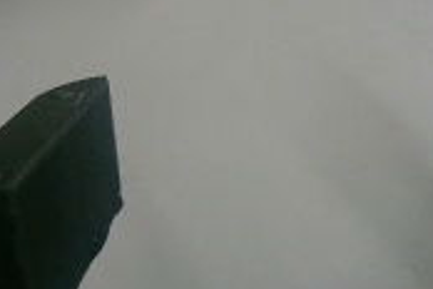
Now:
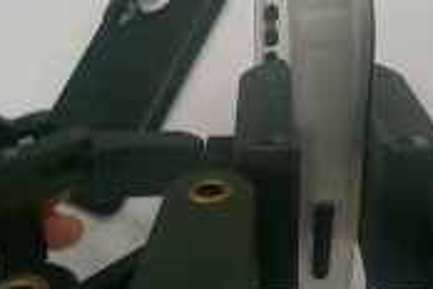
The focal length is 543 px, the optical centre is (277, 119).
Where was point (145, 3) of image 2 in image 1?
out of view
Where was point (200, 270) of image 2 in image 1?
on the gripper
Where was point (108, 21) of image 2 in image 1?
out of view
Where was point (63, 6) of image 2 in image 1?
out of view
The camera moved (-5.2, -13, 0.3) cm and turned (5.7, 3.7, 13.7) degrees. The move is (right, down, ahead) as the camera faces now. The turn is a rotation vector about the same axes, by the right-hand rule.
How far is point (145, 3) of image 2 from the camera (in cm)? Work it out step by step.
Same point in image 1: out of view, so can't triangulate
Depth ≈ 33.2 cm
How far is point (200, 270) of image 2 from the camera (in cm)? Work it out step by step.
Same point in image 1: it moves with the camera, so can't triangulate
Depth ≈ 6.1 cm
